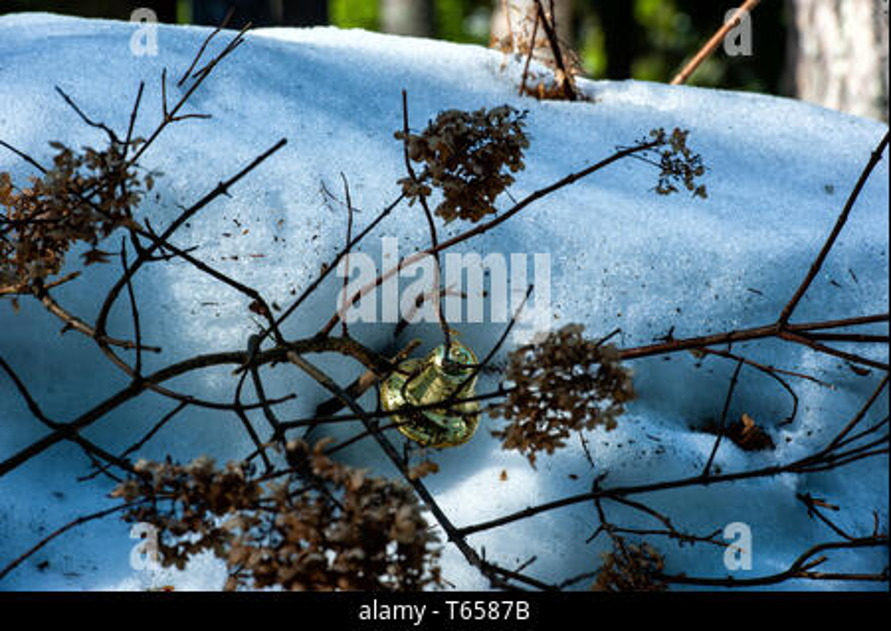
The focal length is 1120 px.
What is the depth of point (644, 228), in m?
0.82
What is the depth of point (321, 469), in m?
0.55
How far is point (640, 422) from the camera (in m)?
0.75
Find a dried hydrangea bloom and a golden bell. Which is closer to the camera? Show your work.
Dried hydrangea bloom: at (561, 392), depth ≈ 57.8 cm
Golden bell: at (434, 392), depth ≈ 71.1 cm
Comparison: 57.8 < 71.1
Closer: dried hydrangea bloom
